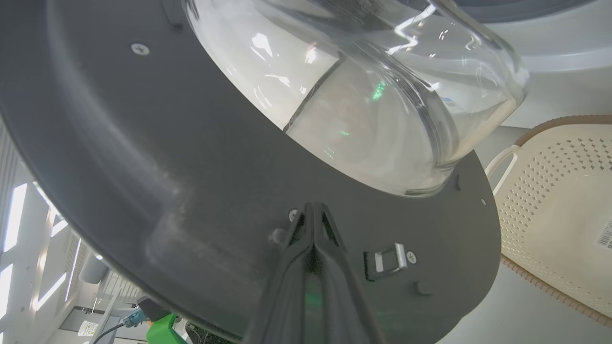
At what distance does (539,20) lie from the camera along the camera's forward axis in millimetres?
254

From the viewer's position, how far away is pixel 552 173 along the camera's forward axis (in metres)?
0.369

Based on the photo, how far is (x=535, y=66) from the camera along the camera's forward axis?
0.309 metres

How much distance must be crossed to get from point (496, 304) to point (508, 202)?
222mm

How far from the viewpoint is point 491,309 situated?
449 millimetres

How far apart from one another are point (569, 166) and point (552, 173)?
26 millimetres

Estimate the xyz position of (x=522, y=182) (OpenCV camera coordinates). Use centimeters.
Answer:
(35.4, 1.2, 37.2)

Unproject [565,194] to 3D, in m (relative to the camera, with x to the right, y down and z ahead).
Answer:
(0.444, 0.032, 0.381)

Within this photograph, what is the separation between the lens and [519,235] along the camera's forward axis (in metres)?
0.381

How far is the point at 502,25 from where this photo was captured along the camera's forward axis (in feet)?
0.945

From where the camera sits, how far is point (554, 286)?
0.992ft

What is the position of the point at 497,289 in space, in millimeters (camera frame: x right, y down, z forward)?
(385, 229, 458)

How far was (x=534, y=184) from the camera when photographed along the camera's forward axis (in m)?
0.373

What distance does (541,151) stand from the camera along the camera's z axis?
35.8 cm

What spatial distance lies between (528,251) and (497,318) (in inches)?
6.36
